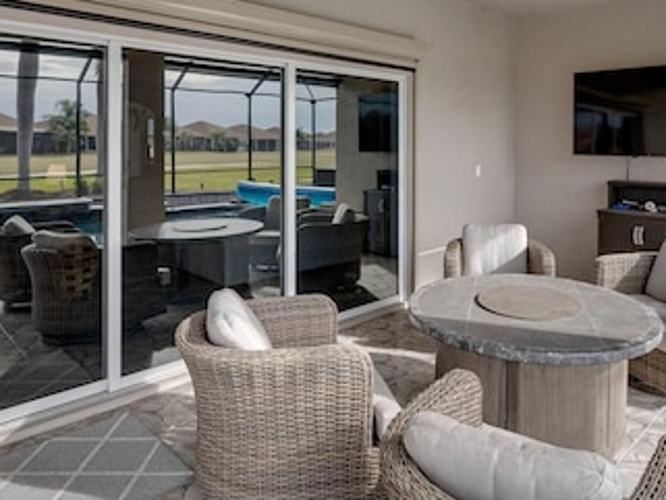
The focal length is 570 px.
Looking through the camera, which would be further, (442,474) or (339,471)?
(339,471)

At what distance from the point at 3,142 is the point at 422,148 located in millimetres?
3358

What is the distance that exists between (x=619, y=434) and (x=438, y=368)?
3.11 ft

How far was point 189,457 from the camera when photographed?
3.16 m

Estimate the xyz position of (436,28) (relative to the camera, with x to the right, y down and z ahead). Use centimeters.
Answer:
(104, -220, 527)

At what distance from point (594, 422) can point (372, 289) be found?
9.43 feet

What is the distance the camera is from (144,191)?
377 cm

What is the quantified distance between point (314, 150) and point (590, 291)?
2427 millimetres

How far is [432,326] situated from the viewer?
9.16ft

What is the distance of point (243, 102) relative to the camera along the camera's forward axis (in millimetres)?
4223

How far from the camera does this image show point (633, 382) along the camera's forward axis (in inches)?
144

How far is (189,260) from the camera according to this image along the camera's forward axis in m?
4.26

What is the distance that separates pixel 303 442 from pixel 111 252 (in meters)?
1.83

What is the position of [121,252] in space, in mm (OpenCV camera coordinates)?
(-1252, -24, 3670)

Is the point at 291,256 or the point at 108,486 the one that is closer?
the point at 108,486

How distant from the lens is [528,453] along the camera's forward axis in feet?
4.85

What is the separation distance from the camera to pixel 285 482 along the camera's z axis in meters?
2.50

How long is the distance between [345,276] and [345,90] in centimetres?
165

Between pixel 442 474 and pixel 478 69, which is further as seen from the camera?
pixel 478 69

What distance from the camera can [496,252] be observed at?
4.50 metres

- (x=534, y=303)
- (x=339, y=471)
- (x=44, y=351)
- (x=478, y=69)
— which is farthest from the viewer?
(x=478, y=69)

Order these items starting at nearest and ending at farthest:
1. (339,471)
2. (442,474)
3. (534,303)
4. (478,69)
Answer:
(442,474)
(339,471)
(534,303)
(478,69)

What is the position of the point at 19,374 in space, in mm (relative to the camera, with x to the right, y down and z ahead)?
(-1713, 646, 3569)
